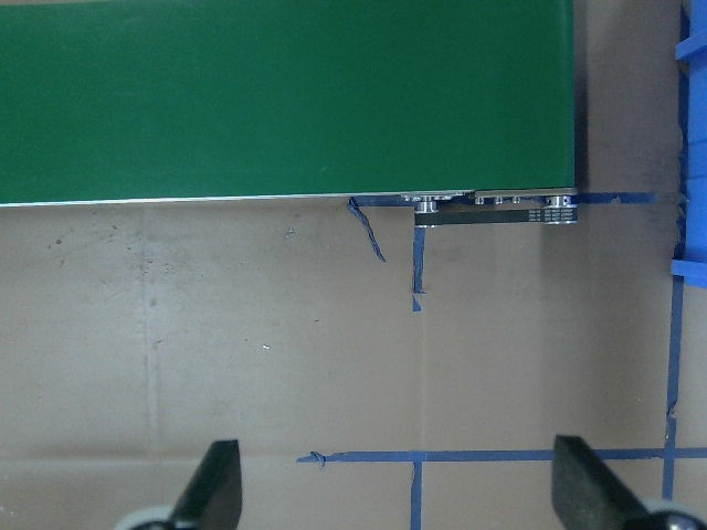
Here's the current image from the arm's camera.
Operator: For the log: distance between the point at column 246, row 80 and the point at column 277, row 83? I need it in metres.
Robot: It's about 0.02m.
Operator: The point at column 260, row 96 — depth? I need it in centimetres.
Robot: Depth: 39cm.
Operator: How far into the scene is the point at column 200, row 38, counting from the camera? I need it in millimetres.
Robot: It's 385mm away.
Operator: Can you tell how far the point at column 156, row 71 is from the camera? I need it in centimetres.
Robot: It's roughly 39cm from the lens.
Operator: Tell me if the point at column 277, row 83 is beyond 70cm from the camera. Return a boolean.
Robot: false
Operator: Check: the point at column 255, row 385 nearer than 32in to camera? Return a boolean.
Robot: true
